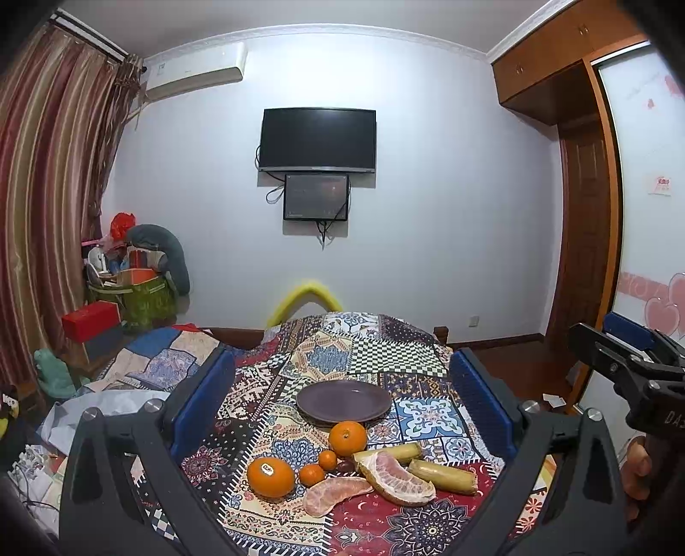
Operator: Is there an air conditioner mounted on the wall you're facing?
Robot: Yes, a white air conditioner is mounted high up on the left.
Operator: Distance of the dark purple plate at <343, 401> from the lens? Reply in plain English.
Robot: The depth is 1.7 feet.
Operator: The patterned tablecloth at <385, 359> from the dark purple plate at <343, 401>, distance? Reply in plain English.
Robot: Best guess: 0.8 feet.
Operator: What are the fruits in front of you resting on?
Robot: A colorful patchwork-patterned cloth.
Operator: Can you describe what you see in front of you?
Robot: I see a room with a patterned cloth spread out in front of me, holding a dark plate, several orange fruits, peeled citrus pieces and some yellowish-tan cylindrical pieces. On the far white wall are a black TV with a smaller screen below it and an air conditioner. Striped curtains and a pile of belongings are on the left, and there is brown woodwork on the right.
